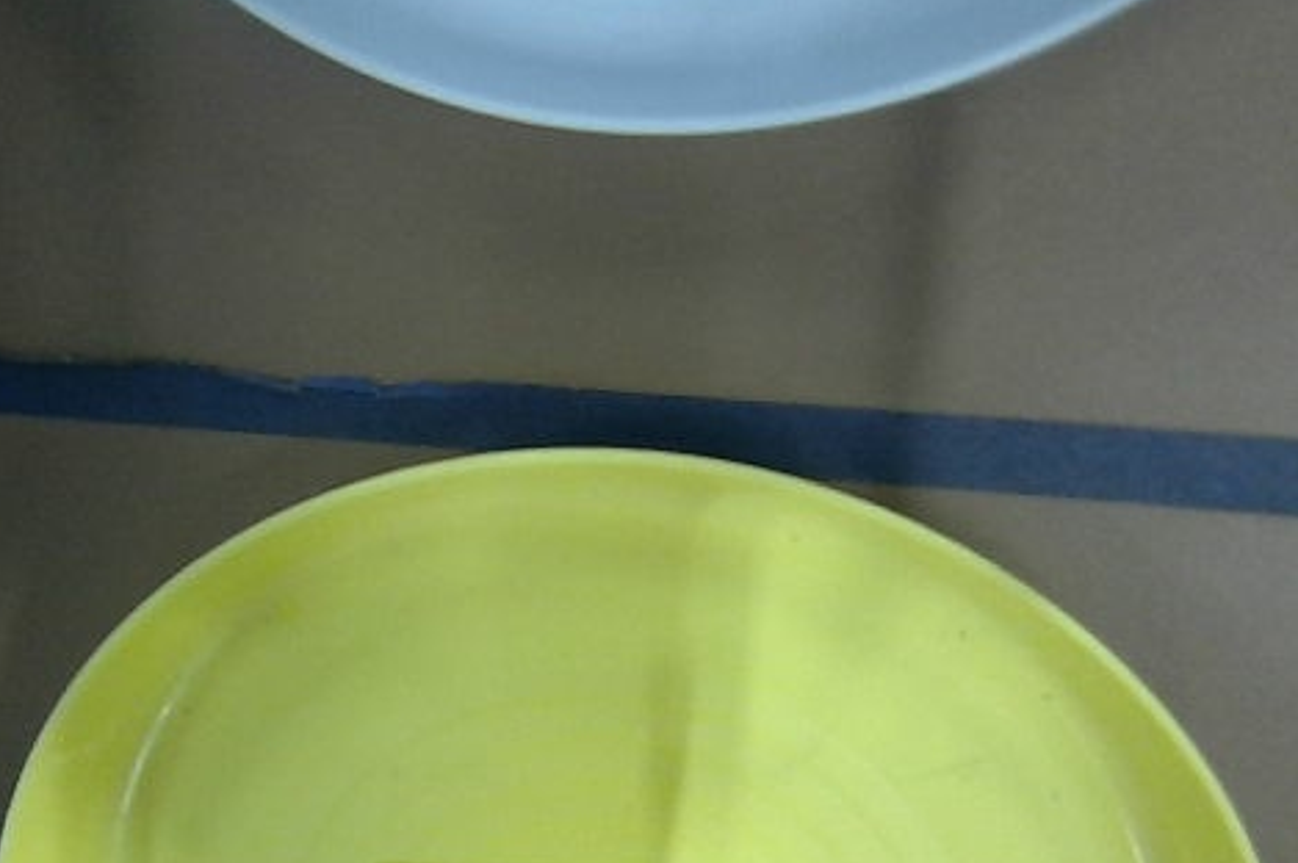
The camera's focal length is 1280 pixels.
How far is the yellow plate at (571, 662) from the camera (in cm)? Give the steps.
Actual span ≈ 18.7 cm
Edges: (16, 807), (1239, 828)
Apparent span = √((1239 − 16)² + (828 − 807)²) = 1223 px
Distance = focal length × actual span / apparent span = 1280 × 18.7 / 1223 = 19.6 cm
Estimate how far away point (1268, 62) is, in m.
0.163
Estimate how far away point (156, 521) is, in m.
0.202
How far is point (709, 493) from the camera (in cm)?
18.3
